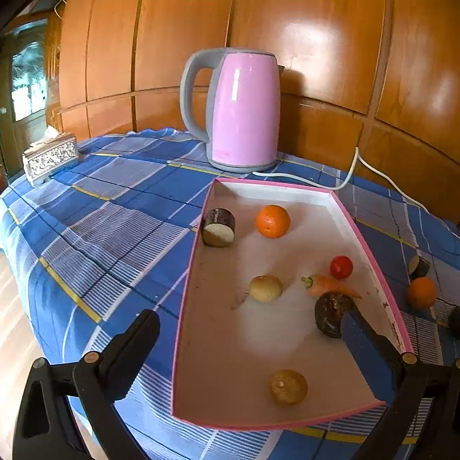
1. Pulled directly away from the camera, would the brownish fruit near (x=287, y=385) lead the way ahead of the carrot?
no
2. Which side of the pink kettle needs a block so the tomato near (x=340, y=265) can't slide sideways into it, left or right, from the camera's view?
right
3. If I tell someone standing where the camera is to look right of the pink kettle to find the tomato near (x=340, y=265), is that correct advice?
yes
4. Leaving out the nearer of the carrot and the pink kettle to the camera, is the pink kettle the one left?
yes
